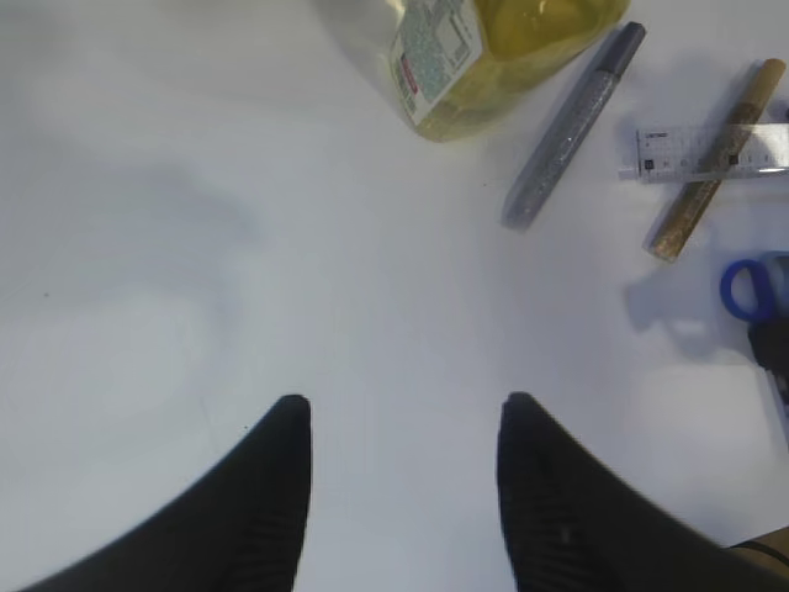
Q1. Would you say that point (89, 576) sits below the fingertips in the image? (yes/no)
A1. yes

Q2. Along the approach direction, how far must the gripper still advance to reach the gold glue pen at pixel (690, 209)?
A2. approx. 230 mm

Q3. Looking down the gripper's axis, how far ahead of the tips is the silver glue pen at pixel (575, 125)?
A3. approx. 234 mm

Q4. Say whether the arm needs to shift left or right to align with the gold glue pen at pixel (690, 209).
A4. right

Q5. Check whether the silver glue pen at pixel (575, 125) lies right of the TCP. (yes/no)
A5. yes

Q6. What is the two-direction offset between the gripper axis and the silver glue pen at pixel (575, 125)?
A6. 93 mm right; 31 mm up

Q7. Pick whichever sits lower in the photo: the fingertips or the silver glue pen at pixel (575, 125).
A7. the fingertips

